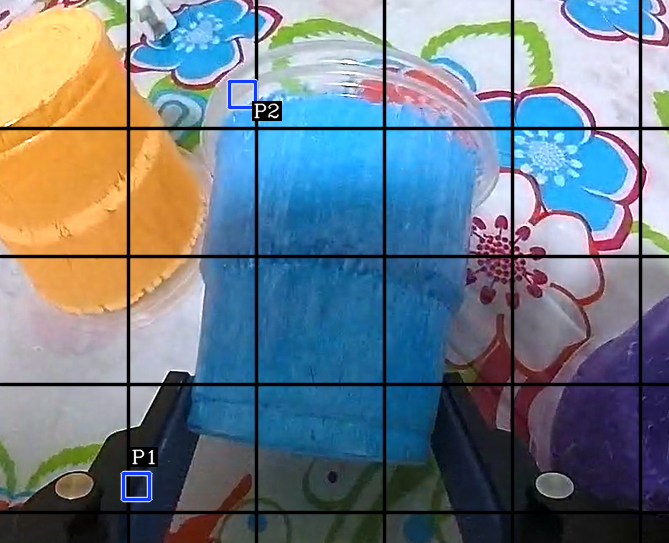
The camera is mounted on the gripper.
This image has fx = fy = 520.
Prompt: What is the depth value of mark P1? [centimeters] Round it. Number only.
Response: 8

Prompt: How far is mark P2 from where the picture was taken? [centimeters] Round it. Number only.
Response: 11

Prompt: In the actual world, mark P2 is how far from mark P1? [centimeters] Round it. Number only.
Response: 8

